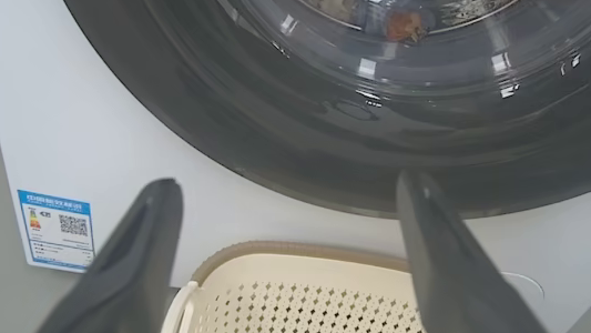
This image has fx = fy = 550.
**Question:** The surface at (142, 67) is how far from the surface at (262, 77)? I need it in centimeters. Roughly is fine.
**Answer:** 8 cm

**Question:** depth check: the surface at (240, 24) vs the surface at (328, 285), which is farther
**Answer:** the surface at (328, 285)

**Question:** Report the depth value at the surface at (191, 34). I need it in centimeters. Roughly is fine.
**Answer:** 35 cm

**Question:** How far does the camera sit from the surface at (230, 96)? I need it in centimeters. Roughly is fine.
**Answer:** 37 cm

